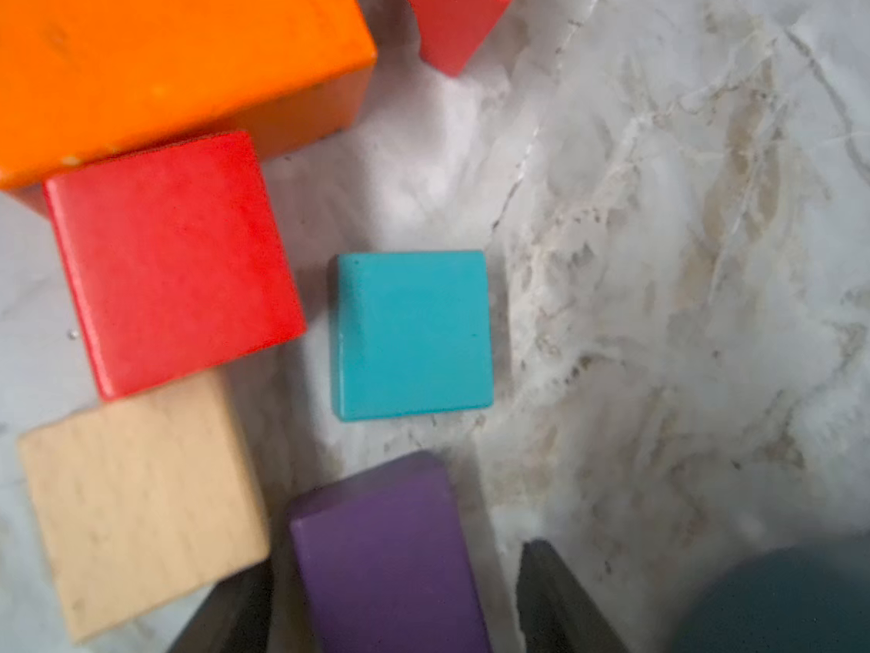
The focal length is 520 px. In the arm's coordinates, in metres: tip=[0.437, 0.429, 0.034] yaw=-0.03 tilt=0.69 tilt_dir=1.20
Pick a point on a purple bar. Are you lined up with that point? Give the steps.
Purple bar: at (374, 530)
Going straight down, the gripper lands at: (400, 570)
Gap right in the picture ~ -0.006 m
Gap up in the picture ~ 0.008 m
Picture right, in the arm's axes = (cos(yaw), sin(yaw)) = (cos(-0.03), sin(-0.03)) = (1.000, -0.030)
Picture up, in the arm's axes = (-sin(yaw), cos(yaw)) = (0.030, 1.000)
Move = gap right * picture right + gap up * picture up = -0.006 * (1.000, -0.030) + 0.008 * (0.030, 1.000) = (-0.006, 0.008) m
Target = tip + move = (0.437, 0.429) + (-0.006, 0.008) = (0.431, 0.437) m
Distance to move = sqrt((-0.006)**2 + 0.008**2) = 0.010 m
Lined up (within 0.02 m)? 0.010 < 0.02, so yes
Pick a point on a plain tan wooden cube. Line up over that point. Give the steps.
Plain tan wooden cube: at (143, 488)
Going straight down, the gripper lands at: (400, 570)
Gap right in the picture ~ -0.043 m
Gap up in the picture ~ 0.017 m
Picture right, in the arm's axes = (cos(yaw), sin(yaw)) = (cos(-0.03), sin(-0.03)) = (1.000, -0.030)
Picture up, in the arm's axes = (-sin(yaw), cos(yaw)) = (0.030, 1.000)
Move = gap right * picture right + gap up * picture up = -0.043 * (1.000, -0.030) + 0.017 * (0.030, 1.000) = (-0.042, 0.018) m
Target = tip + move = (0.437, 0.429) + (-0.042, 0.018) = (0.395, 0.447) m
Distance to move = sqrt((-0.042)**2 + 0.018**2) = 0.046 m
Lined up to begin with (within 0.02 m)? 0.046 >= 0.02, so no
